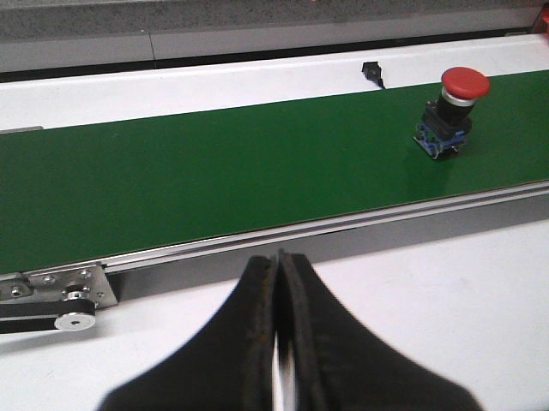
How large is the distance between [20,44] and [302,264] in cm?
54.3

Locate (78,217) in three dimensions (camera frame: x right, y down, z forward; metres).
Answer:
(-0.153, 0.024, 0.330)

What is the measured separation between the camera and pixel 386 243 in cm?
40.9

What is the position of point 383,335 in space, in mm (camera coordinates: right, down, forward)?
(90, 123, 350)

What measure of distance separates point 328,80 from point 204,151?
261 millimetres

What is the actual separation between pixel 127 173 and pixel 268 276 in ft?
0.949

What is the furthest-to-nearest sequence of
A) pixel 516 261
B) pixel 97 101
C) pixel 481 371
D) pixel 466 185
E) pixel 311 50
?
pixel 311 50, pixel 97 101, pixel 516 261, pixel 466 185, pixel 481 371

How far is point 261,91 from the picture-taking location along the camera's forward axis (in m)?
0.552

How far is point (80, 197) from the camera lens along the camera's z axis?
342mm

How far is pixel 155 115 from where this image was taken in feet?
1.684

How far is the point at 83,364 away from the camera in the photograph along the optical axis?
32.5cm

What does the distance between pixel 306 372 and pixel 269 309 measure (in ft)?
0.071

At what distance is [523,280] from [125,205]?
35.7 centimetres

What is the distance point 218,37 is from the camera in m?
0.560

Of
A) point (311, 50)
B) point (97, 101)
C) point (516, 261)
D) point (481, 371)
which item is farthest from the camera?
point (311, 50)

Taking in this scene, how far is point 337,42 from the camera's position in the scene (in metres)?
0.612

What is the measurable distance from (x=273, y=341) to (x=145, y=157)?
1.044ft

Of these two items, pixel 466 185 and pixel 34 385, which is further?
pixel 466 185

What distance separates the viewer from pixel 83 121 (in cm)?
49.9

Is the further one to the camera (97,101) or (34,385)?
(97,101)

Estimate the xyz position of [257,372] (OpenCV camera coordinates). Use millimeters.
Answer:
(-3, 28, 64)

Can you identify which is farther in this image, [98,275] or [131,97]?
[131,97]

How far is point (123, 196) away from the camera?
0.345 metres
